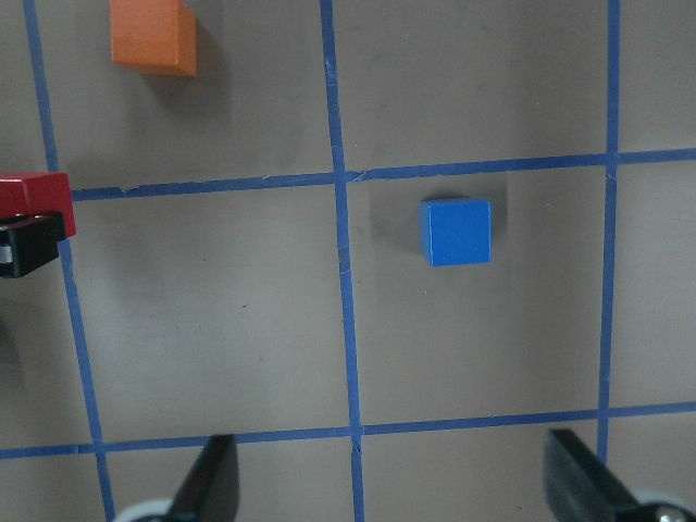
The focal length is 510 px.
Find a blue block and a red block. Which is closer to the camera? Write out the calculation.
Blue block: pixel (455, 225), depth ~ 39.7 cm
Red block: pixel (27, 193), depth ~ 34.0 cm
Depths: 34.0 < 39.7
Closer: red block
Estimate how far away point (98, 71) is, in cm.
42.0
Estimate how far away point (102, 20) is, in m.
0.413
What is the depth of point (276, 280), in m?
0.453
